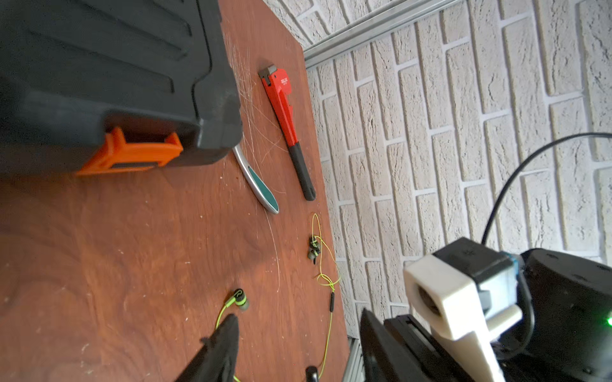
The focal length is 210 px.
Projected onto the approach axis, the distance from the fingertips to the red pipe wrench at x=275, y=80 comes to 12.0 inches.
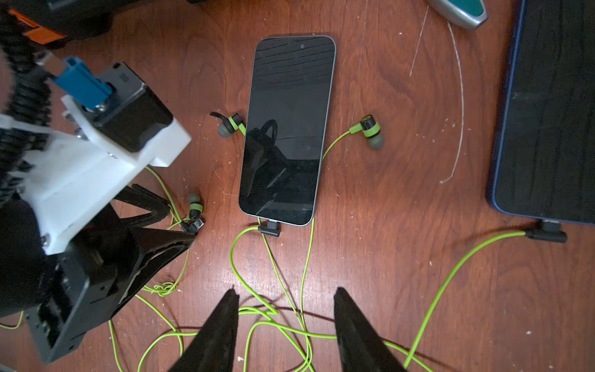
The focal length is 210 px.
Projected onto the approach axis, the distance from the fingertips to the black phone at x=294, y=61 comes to 5.4 inches.
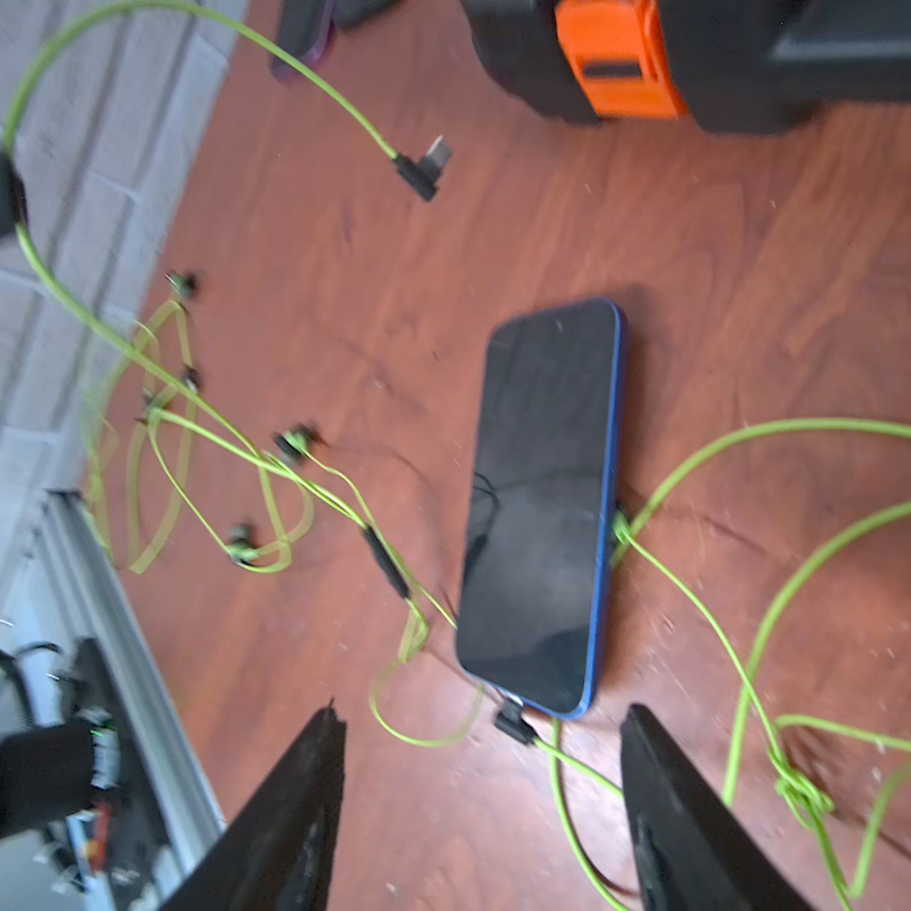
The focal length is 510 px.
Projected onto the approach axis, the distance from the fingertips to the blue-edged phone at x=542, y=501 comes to 4.3 inches.
